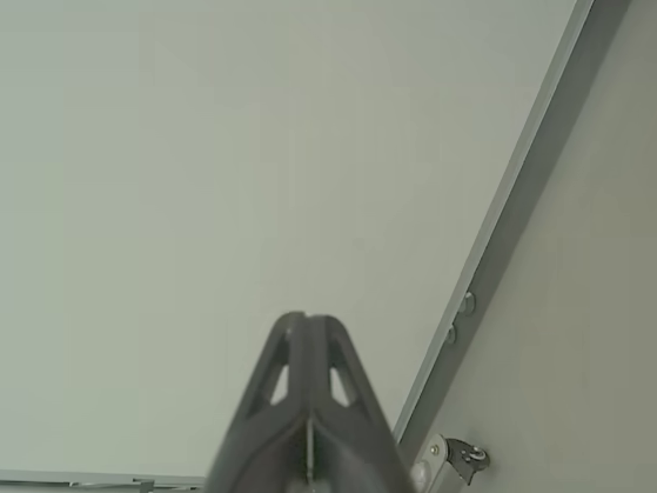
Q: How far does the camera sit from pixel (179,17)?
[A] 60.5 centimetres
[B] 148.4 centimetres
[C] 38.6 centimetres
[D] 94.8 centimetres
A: A
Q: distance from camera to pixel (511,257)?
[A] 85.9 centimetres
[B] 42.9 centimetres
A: A
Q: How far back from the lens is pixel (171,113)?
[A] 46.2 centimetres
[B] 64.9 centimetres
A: B
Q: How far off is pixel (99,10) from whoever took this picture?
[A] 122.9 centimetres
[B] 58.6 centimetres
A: B
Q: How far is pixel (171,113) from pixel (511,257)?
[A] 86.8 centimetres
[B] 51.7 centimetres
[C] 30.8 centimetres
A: B
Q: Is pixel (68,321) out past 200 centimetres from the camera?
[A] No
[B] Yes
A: A
